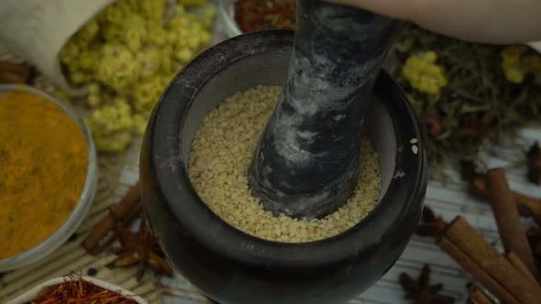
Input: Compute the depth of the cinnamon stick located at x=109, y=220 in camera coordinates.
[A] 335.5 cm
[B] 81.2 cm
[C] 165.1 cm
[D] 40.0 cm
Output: D
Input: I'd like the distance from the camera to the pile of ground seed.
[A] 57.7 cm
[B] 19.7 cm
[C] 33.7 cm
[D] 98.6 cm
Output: C
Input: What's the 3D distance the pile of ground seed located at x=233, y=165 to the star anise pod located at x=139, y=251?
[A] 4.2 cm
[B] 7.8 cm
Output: B
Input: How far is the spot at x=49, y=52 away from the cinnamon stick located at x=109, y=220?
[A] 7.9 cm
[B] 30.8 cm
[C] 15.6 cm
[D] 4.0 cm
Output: A
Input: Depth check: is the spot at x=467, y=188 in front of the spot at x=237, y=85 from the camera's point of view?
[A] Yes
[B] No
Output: B
